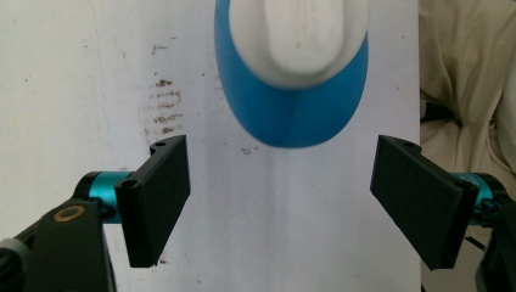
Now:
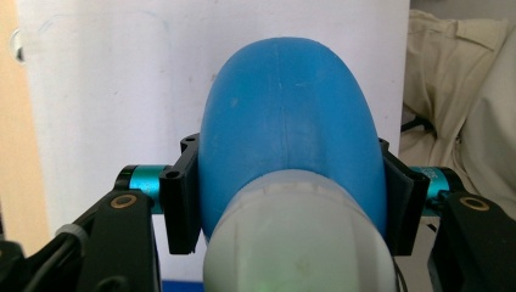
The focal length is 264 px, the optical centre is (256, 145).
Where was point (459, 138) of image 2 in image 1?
[494, 121]
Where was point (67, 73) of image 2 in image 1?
out of view
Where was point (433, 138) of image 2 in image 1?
[458, 126]
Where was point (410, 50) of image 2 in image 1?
[419, 12]
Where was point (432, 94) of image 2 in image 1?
[452, 68]
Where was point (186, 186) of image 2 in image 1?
on the gripper
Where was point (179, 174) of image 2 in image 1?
on the gripper
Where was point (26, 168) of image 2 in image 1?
out of view
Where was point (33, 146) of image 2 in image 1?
out of view
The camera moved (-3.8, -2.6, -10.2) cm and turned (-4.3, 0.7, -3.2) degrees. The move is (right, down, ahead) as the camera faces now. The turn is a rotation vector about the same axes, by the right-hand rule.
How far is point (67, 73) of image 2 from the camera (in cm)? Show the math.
Same point in image 1: out of view, so can't triangulate
Depth ≈ 35.4 cm
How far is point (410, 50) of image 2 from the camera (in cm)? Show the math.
Same point in image 1: (419, 12)
Lens distortion: small
Corrected for the turn = (419, 12) rotated by (4.3, -0.7, 3.2) degrees = (429, -3)
Disparity in y = -3 - 50 = -53 px
Pixels from centre = -3 - 145 = -148 px
Depth = (focal length * move down - pixels from centre * move ahead) / disparity = (264 * (-2.6) - (-148) * (-10.2)) / (-53) = (-686.4 - 1509.6) / (-53) = -2196 / (-53) = 41.4 cm
